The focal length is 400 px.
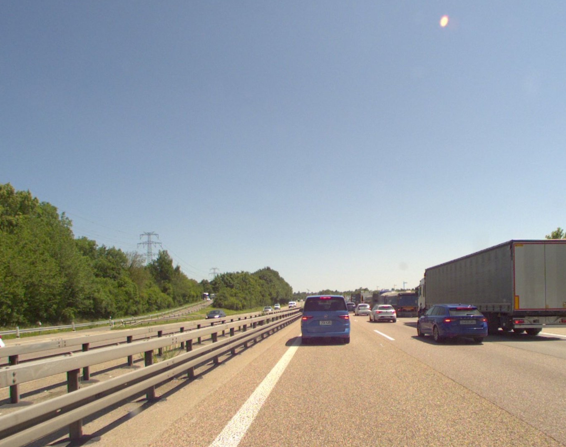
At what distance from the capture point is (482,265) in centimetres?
1829

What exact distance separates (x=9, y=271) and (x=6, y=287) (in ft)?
10.1

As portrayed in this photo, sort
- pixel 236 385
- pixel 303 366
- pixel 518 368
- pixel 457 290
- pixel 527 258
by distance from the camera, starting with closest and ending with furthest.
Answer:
pixel 236 385
pixel 518 368
pixel 303 366
pixel 527 258
pixel 457 290

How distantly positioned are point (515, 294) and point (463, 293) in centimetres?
572

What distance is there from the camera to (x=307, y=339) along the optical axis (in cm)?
1473

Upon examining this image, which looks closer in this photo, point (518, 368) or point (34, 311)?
point (518, 368)

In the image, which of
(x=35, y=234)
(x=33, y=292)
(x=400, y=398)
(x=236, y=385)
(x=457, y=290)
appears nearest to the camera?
(x=400, y=398)

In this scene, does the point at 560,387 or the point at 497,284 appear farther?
the point at 497,284

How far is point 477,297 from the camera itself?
1865 centimetres

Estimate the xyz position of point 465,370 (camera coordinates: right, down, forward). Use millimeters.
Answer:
(4050, 3164, 8187)

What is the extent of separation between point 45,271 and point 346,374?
51592 mm

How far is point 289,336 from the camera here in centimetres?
1905

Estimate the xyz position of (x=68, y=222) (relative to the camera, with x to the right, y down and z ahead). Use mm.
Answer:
(-32357, 403, 66119)

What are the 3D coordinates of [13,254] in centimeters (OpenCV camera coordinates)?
(-2856, 360, 4624)

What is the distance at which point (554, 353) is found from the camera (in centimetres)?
1050

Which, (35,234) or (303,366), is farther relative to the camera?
(35,234)

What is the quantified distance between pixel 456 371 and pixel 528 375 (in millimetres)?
1394

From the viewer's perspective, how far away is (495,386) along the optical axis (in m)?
6.53

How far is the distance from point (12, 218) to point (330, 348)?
190 ft

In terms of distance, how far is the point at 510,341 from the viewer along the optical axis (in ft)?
46.7

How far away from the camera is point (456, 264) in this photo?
2190 centimetres

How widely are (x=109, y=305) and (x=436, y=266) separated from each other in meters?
61.3

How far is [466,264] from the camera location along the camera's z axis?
2031 cm
